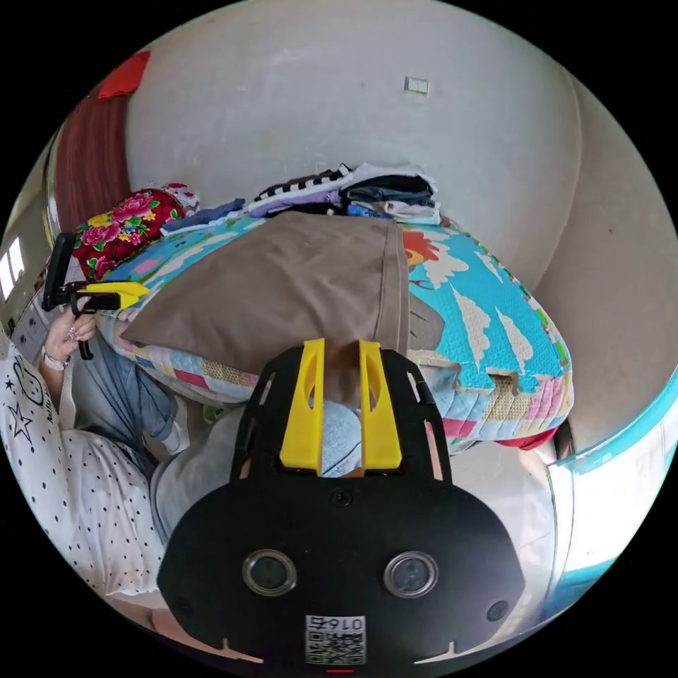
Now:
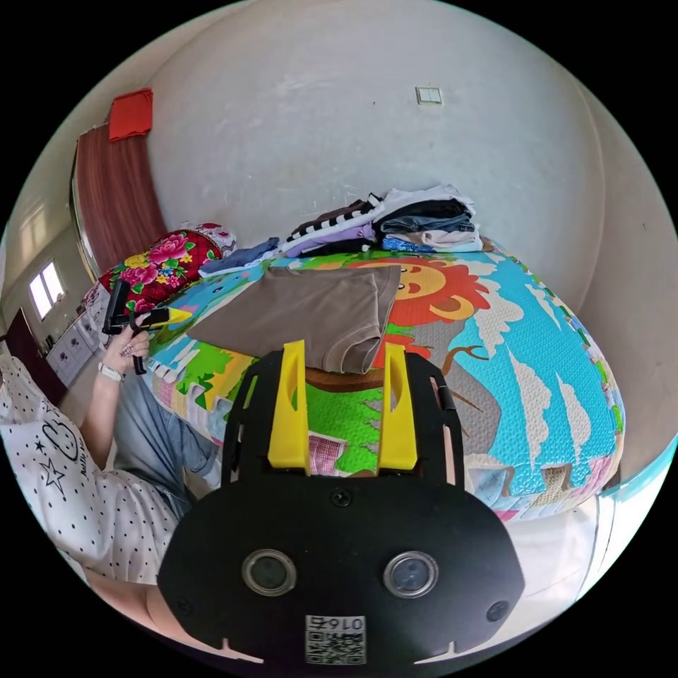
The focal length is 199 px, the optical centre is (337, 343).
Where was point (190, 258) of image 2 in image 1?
[153, 217]
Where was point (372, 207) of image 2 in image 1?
[341, 175]
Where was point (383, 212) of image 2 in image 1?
[351, 181]
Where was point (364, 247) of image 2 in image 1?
[329, 211]
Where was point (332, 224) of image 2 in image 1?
[301, 187]
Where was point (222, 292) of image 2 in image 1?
[185, 245]
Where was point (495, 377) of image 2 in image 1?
[440, 302]
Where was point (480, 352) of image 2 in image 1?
[428, 286]
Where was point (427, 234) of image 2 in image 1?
[390, 204]
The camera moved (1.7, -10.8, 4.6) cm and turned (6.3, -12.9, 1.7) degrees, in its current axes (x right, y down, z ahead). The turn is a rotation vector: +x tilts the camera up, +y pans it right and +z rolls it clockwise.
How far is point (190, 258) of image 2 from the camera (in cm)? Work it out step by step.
Match in image 1: (153, 217)
Lens distortion: too large to triangulate
Estimated depth ≈ 120.7 cm
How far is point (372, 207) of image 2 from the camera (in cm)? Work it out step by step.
Match in image 1: (341, 175)
Lens distortion: too large to triangulate
Estimated depth ≈ 84.5 cm
